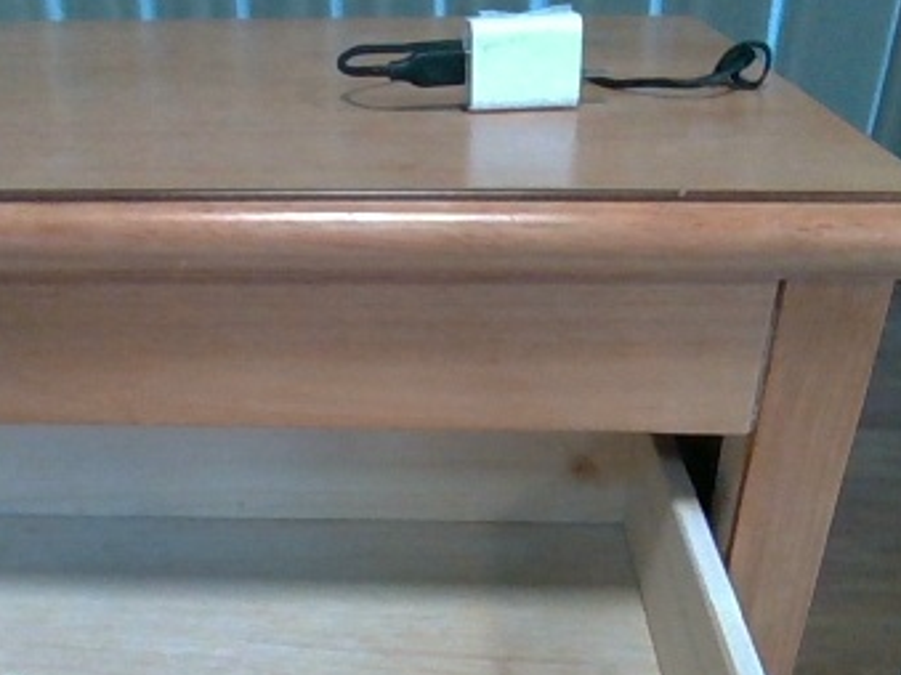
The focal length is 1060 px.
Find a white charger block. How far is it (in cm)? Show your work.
Location: (527, 57)
Endpoints: (469, 60), (581, 56)
Apparent span = √((581 − 469)² + (60 − 56)²) = 112 px
Physical span ≈ 4.7 cm
Depth = focal length × physical span / apparent span = 1060 × 4.7 / 112 = 44.5 cm
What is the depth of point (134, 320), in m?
0.371
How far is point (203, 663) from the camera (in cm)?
45.0
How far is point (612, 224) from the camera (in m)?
0.336
